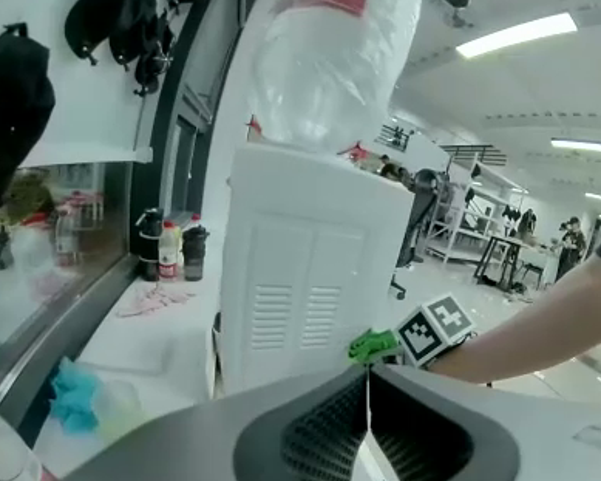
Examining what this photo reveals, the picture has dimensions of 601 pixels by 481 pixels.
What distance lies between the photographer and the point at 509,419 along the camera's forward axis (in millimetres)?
40

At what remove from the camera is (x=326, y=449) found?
71 mm

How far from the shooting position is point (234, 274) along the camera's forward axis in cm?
31.3

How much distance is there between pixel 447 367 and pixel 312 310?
213 mm

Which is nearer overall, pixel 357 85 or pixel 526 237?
pixel 357 85

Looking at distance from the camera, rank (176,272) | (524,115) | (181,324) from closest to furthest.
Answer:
(181,324)
(176,272)
(524,115)

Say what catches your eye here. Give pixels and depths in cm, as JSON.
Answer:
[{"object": "cloth", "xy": [371, 347], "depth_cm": 38.1}, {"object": "dispenser", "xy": [311, 265], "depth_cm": 33.4}]

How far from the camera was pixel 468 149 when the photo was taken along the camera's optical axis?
410.7 cm

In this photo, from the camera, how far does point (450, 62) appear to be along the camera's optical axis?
2172 mm

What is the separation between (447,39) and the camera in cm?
185.7

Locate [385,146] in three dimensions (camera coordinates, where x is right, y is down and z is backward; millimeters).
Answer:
(1786, -2119, -4705)

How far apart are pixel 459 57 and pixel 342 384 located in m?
3.409

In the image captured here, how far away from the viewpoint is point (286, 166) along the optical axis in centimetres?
28.5

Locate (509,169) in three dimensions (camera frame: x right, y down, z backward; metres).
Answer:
(4.605, -1.729, -3.811)

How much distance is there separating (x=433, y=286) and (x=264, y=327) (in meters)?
2.550

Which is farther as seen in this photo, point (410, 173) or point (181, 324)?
point (410, 173)

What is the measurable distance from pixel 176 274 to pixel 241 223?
681mm

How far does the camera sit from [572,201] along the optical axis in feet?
8.676
